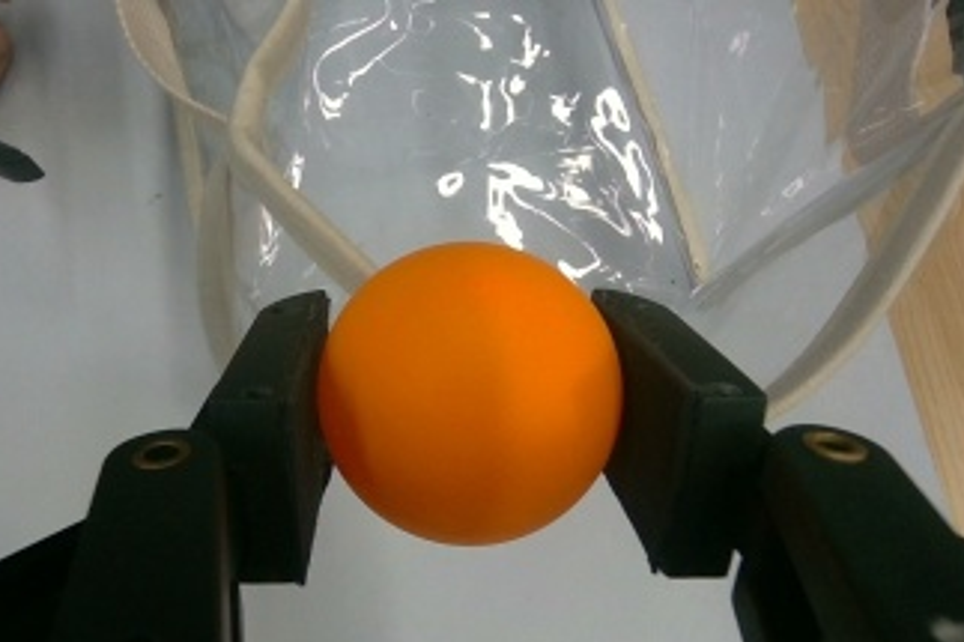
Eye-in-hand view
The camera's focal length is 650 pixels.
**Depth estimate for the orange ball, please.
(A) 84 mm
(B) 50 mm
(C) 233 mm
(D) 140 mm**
(A) 84 mm

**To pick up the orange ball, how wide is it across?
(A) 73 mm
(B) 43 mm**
(B) 43 mm

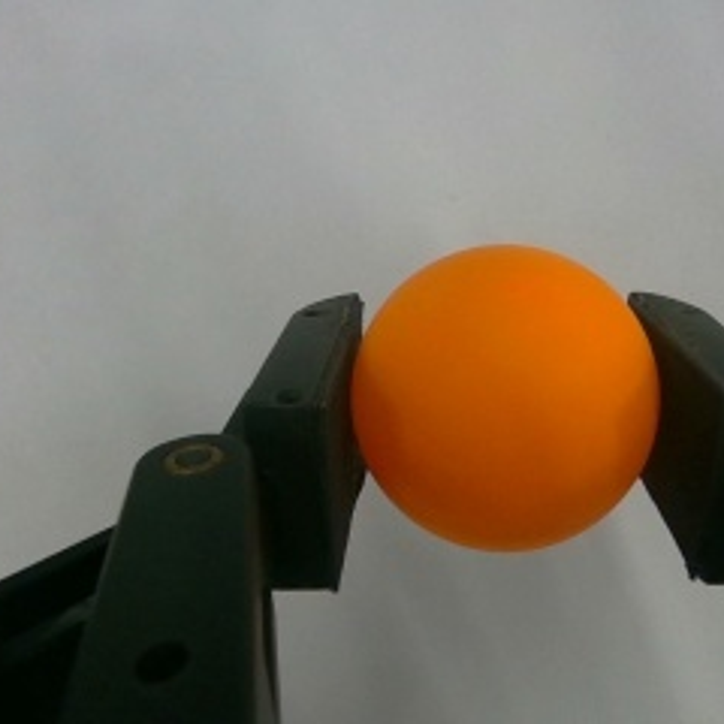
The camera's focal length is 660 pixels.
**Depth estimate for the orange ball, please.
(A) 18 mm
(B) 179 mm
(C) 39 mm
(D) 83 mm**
(D) 83 mm

